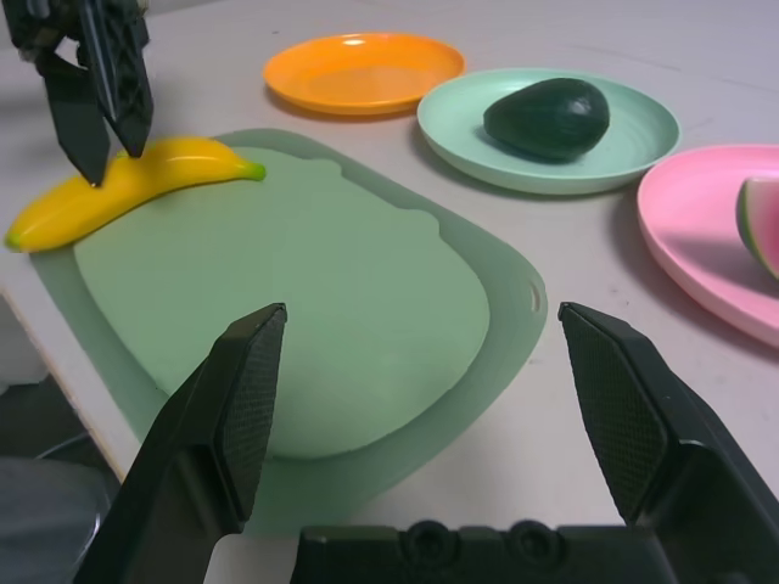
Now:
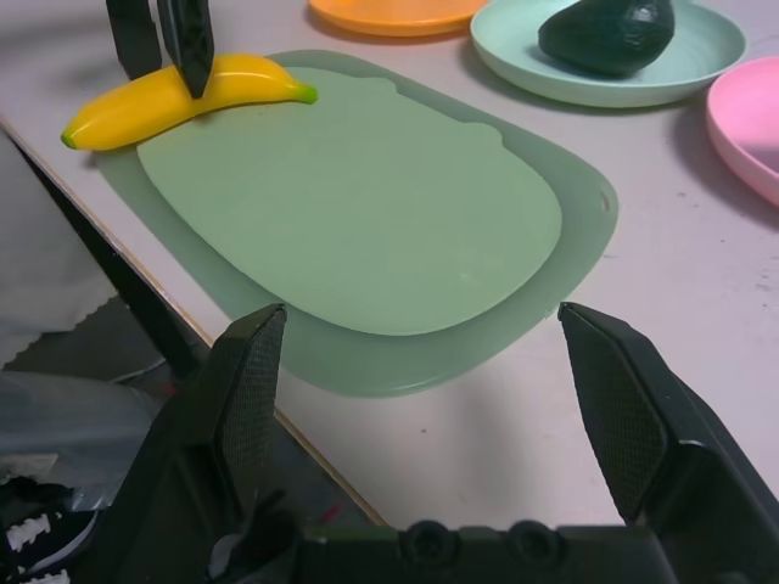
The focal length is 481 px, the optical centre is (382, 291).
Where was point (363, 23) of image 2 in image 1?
[316, 103]
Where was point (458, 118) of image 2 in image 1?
[399, 204]
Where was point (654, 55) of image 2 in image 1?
[592, 142]
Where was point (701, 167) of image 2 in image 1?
[635, 259]
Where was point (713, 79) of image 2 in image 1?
[645, 171]
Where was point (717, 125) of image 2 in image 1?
[644, 221]
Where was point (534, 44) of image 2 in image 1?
[480, 126]
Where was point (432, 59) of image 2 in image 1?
[382, 138]
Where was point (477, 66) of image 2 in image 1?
[424, 147]
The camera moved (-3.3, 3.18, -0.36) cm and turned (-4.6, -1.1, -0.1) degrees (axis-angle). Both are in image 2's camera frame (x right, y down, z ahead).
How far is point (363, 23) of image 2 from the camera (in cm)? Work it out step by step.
Same point in image 1: (316, 103)
Lens distortion: small
Corrected for the turn = (316, 103) rotated by (4.6, 1.1, 0.1) degrees = (324, 57)
Shift in x = 324 − 363 = -39 px
Pixels from centre = 324 − 382 = -58 px
Depth = (focal length × move right − pixels from centre × move ahead) / shift = (481 × (-3.3) − (-58) × (-0.36)) / (-39) = (-1587.3 − 20.88) / (-39) = -1608.18 / (-39) = 41.2 cm
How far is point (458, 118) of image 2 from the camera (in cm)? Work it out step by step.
Same point in image 1: (399, 204)
Lens distortion: small
Corrected for the turn = (399, 204) rotated by (4.6, 1.1, 0.1) degrees = (409, 163)
Shift in x = 409 − 458 = -49 px
Pixels from centre = 409 − 382 = 27 px
Depth = (focal length × move right − pixels from centre × move ahead) / shift = (481 × (-3.3) − 27 × (-0.36)) / (-49) = (-1587.3 − (-9.72)) / (-49) = -1577.58 / (-49) = 32.2 cm
